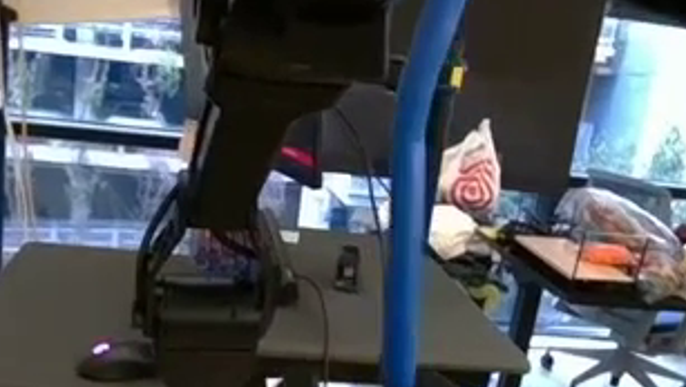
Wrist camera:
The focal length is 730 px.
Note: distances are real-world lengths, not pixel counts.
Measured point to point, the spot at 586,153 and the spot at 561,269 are 1.69 metres apart.
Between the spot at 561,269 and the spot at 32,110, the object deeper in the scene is the spot at 32,110.
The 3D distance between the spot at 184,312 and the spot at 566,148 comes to 3.30 metres.
